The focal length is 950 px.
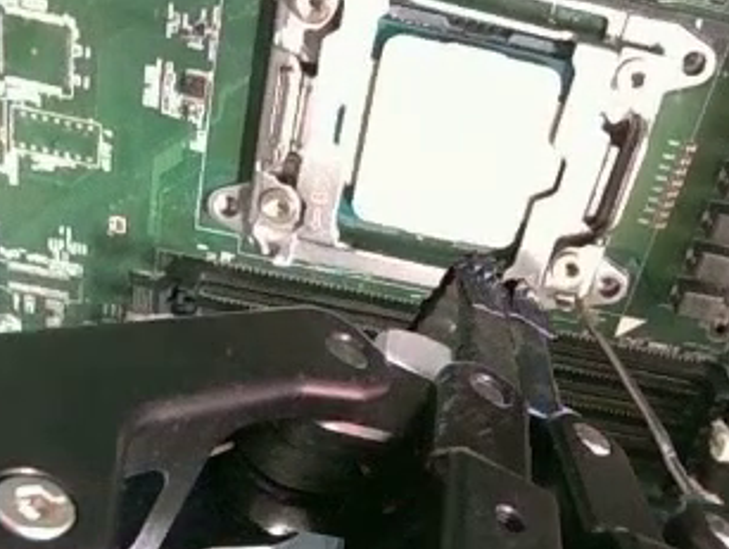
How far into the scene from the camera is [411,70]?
0.661ft

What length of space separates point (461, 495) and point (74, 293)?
174 mm

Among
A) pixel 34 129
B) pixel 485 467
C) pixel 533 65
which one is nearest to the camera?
pixel 485 467

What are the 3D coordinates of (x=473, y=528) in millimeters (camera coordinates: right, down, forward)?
(10, 23, 84)

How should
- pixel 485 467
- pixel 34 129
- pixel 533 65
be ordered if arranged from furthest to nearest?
pixel 34 129 → pixel 533 65 → pixel 485 467

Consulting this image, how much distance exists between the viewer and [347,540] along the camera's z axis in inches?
4.36

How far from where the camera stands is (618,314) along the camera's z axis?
23.3 cm

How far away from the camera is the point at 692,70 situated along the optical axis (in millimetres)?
205

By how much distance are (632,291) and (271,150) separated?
9.3cm

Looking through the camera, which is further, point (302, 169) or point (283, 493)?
point (302, 169)

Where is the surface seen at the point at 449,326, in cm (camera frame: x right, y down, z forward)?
(1.3, 0.8, 14.5)

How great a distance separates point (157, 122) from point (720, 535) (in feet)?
0.51

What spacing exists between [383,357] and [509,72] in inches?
4.12

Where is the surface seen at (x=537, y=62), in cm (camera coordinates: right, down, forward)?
(3.6, -4.4, 20.0)

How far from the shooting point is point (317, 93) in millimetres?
207

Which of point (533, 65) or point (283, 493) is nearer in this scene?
point (283, 493)

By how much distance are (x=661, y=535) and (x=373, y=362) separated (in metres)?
0.04

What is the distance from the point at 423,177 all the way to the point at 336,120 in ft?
0.07

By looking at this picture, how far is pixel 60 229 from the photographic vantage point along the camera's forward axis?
0.764 ft

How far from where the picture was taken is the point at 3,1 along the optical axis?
209 mm

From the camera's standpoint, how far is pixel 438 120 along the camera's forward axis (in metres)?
0.21

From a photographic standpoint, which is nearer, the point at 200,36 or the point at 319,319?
the point at 319,319

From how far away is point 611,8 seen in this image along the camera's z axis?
0.20 m
